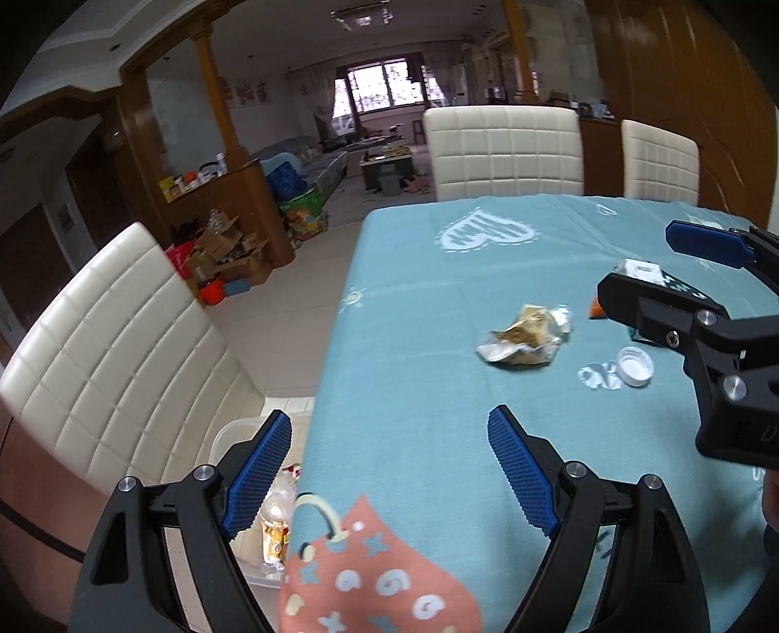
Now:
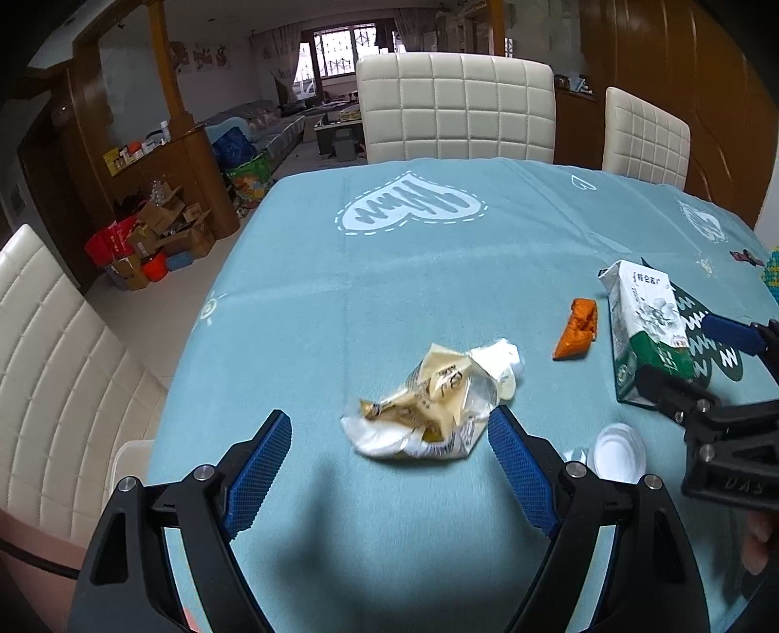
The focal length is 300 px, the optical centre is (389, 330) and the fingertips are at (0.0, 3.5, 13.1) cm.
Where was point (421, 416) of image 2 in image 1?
[524, 333]
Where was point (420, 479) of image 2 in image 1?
[525, 377]
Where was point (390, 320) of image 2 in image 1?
[492, 300]
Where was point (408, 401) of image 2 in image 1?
[517, 326]
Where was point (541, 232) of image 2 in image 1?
[578, 249]
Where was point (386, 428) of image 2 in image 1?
[506, 345]
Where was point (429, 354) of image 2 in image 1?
[524, 309]
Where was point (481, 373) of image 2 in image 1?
[552, 318]
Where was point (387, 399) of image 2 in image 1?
[506, 329]
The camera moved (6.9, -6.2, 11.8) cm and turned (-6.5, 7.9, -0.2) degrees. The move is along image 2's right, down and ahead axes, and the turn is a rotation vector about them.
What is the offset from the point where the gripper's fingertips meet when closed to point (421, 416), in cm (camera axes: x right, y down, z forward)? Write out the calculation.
Match in image 1: (524, 333)
Lens distortion: small
Corrected for the turn = (524, 333) rotated by (6.5, -7.9, 0.2) degrees = (477, 300)
Disparity in y = 300 - 416 = -116 px
Pixels from centre = 300 - 330 = -30 px
Depth = (focal length × move down - pixels from centre × move ahead) / disparity = (300 × (-6.2) - (-30) × 11.8) / (-116) = (-1860 - (-354)) / (-116) = -1506 / (-116) = 13.0 cm
Right of the camera = (x - centre x) × depth / focal length = (421 - 389) × 13.0 / 300 = 1.4 cm
Down from the camera = (y - centre y) × depth / focal length = (416 - 330) × 13.0 / 300 = 3.7 cm
From the fingertips = (right, down, depth) - fingertips = (1.4, 3.7, 13.0) - (0.0, 3.5, 13.1) = (1.4, 0.2, -0.1) cm
Between the fingers? yes
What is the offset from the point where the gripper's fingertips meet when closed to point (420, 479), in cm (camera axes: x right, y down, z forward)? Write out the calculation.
Match in image 1: (525, 377)
Lens distortion: small
Corrected for the turn = (525, 377) rotated by (6.5, -7.9, 0.2) degrees = (476, 341)
Disparity in y = 341 - 479 = -138 px
Pixels from centre = 341 - 330 = 11 px
Depth = (focal length × move down - pixels from centre × move ahead) / disparity = (300 × (-6.2) - 11 × 11.8) / (-138) = (-1860 - 129.8) / (-138) = -1989.8 / (-138) = 14.4 cm
Right of the camera ≈ 1.6 cm
Down from the camera ≈ 7.8 cm
From the fingertips = (right, down, depth) - fingertips = (1.6, 7.8, 14.4) - (0.0, 3.5, 13.1) = (1.6, 4.3, 1.3) cm
Between the fingers? no
